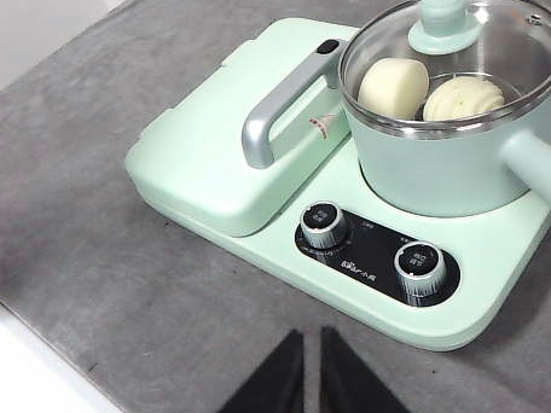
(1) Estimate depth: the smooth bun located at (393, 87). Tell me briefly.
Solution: Around 40.8 cm.
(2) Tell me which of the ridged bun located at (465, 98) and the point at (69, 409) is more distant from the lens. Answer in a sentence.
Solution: The point at (69, 409) is the farther one.
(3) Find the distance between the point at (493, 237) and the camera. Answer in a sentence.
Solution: The point at (493, 237) sits about 37.2 cm away.
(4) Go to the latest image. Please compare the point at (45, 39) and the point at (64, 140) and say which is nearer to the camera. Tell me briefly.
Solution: The point at (64, 140).
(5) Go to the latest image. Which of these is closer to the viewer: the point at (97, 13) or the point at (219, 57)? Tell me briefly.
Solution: The point at (219, 57), by the look of it.
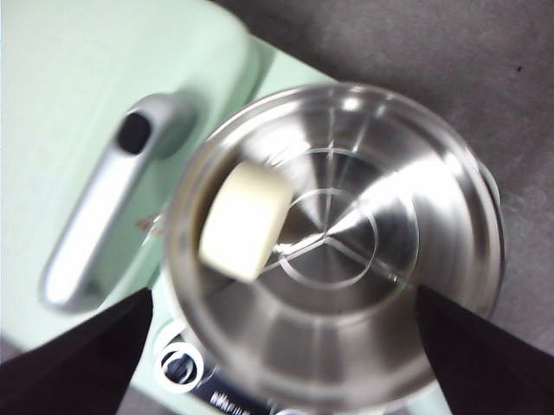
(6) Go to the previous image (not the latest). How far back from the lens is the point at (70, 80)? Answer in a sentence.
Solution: The point at (70, 80) sits about 83.5 cm away.
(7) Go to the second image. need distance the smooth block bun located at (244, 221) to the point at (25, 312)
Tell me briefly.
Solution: About 16.5 cm apart.
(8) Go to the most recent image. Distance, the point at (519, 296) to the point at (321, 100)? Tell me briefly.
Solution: Straight line: 24.1 cm.
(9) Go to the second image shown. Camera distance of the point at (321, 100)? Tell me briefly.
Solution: 17.7 cm or so.
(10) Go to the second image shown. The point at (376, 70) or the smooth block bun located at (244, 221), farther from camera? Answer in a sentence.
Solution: The point at (376, 70) is more distant.
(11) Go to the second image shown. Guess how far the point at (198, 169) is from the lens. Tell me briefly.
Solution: About 17.5 cm from the camera.
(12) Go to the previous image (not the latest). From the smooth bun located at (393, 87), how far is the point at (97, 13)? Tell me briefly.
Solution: Around 141.0 cm, point to point.
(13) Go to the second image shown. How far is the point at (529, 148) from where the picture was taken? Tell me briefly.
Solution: Somewhere near 29.8 cm.
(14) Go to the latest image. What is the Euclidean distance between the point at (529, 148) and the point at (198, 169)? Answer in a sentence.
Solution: It's about 25.7 cm.
